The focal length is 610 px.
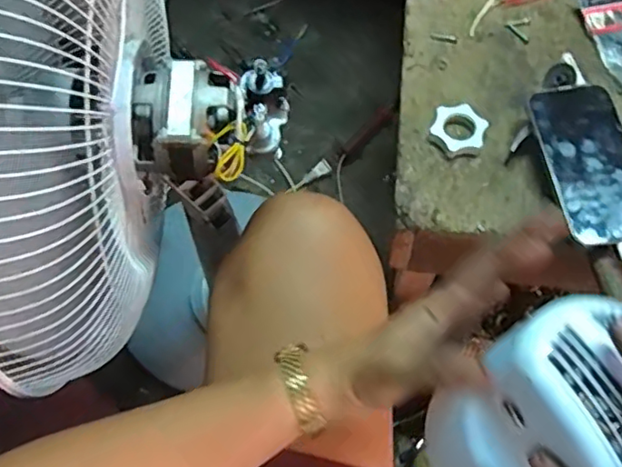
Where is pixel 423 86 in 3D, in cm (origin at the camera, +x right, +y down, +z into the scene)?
(11.8, -15.4, 62.7)

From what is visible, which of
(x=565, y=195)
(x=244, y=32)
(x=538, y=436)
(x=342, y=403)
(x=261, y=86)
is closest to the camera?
(x=538, y=436)

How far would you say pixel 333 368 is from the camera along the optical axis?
0.367m

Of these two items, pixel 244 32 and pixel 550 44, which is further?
pixel 244 32

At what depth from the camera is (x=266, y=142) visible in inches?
18.18

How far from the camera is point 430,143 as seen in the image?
59.7 cm

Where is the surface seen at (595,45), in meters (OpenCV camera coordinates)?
(0.306, -0.203, 0.644)

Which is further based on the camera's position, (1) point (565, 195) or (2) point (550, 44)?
(2) point (550, 44)

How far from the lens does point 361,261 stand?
1.694ft

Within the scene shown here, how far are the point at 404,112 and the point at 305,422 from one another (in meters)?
0.354

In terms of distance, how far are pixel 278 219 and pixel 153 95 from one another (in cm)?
14.2

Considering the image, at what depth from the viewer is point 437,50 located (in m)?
0.647

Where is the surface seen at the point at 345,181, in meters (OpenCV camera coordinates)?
(0.057, -0.087, 0.990)

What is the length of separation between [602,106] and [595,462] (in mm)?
380

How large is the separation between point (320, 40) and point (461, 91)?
1.679 ft

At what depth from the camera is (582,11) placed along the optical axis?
2.152 feet

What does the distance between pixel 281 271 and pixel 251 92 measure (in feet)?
0.484

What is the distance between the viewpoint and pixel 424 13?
0.669 meters

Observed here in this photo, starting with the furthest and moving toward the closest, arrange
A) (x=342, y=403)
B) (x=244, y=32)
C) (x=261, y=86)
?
(x=244, y=32) → (x=261, y=86) → (x=342, y=403)

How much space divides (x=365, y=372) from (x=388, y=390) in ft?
0.054

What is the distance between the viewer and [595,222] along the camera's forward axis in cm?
52.5

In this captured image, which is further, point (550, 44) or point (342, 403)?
point (550, 44)

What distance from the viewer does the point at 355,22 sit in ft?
3.578
